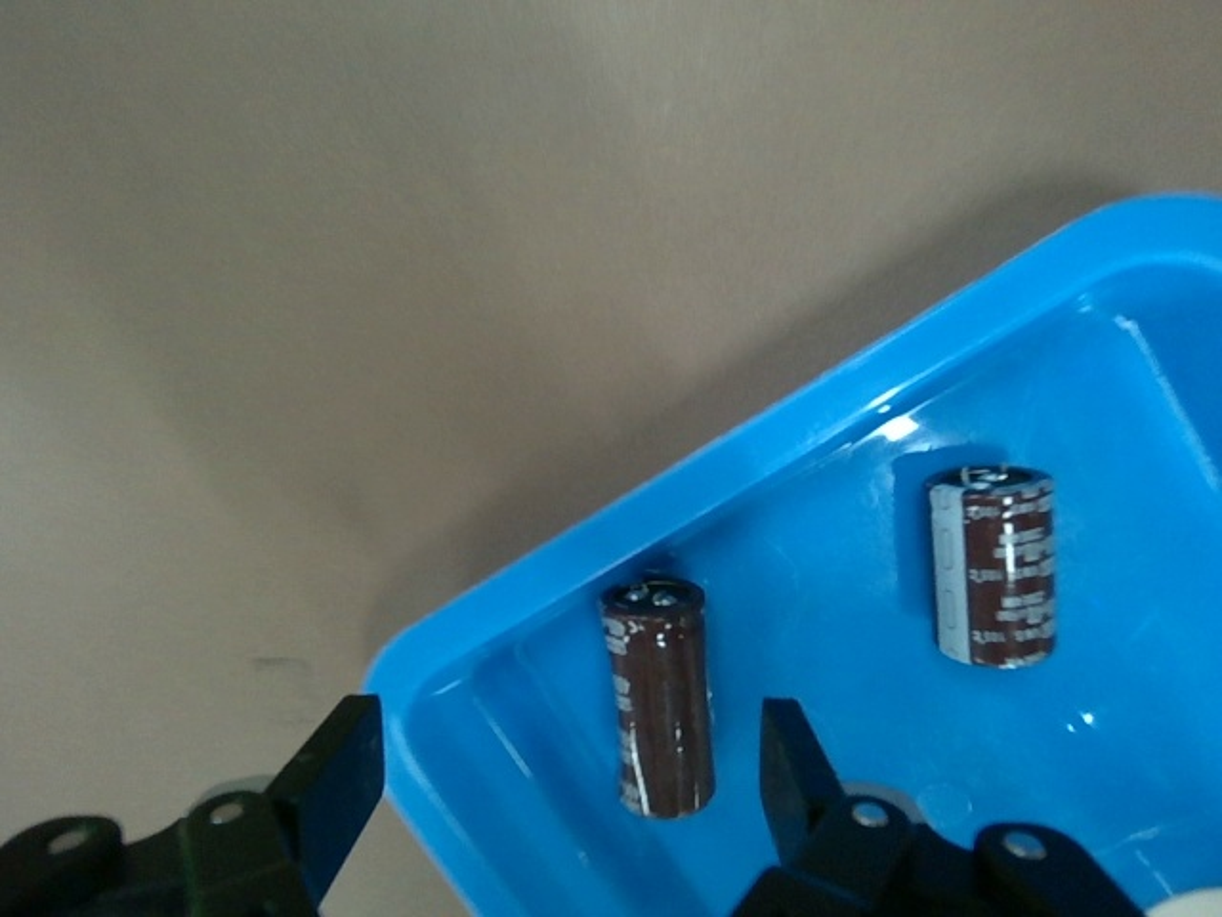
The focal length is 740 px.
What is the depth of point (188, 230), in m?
0.220
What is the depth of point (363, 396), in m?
0.224
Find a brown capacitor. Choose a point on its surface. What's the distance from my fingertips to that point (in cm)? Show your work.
Where the fingertips would meet: at (570, 746), depth ~ 16.4 cm
Brown capacitor: at (659, 696), depth ~ 19.7 cm
Forward = object depth - fingertip depth = 19.7 - 16.4 = 3.3 cm
Right of the fingertips ~ 2.2 cm
Down from the fingertips ~ -0.1 cm
Straight-line distance = sqrt(forward**2 + right**2 + down**2) = sqrt(3.3**2 + 2.2**2 + (-0.1)**2) = 4.0 cm
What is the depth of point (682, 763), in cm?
20.3
